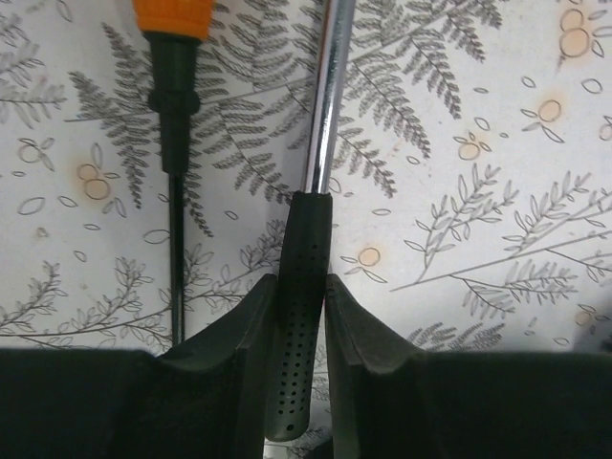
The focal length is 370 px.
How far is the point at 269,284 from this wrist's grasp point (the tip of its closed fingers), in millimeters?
22

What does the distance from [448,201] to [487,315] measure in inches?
2.23

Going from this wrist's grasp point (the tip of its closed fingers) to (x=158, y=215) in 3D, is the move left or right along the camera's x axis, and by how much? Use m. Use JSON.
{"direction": "left", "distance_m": 0.052}

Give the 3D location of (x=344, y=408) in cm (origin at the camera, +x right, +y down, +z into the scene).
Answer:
(0.8, 3.7, 7.9)

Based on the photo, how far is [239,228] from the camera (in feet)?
0.47

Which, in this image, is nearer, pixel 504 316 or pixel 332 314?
pixel 332 314

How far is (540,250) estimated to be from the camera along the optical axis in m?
0.16

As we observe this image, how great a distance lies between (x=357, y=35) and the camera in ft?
0.41

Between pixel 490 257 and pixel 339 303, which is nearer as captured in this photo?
pixel 339 303

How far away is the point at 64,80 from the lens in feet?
0.40

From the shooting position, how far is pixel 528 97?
0.14m

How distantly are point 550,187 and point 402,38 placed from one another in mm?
84

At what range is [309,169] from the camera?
13.2 cm

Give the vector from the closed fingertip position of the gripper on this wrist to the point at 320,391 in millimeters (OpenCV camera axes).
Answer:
(9, 52, 18)

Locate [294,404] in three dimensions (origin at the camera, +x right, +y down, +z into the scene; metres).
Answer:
(-0.006, 0.065, 0.142)

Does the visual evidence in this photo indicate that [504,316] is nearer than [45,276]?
No

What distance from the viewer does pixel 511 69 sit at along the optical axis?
134 mm

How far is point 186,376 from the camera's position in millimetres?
43

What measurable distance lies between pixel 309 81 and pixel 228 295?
3.44 inches

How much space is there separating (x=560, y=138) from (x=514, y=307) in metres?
0.07

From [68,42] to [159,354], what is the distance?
0.391 feet

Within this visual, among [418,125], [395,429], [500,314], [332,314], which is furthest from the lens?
[500,314]

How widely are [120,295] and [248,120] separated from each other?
0.08 meters

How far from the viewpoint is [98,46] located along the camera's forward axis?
12.1cm

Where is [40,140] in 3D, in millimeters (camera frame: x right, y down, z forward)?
(-93, -33, 128)

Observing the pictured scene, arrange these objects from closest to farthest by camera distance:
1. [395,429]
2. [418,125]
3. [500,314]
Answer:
[395,429], [418,125], [500,314]

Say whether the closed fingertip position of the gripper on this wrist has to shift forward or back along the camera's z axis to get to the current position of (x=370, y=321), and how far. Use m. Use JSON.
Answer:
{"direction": "back", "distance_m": 0.055}
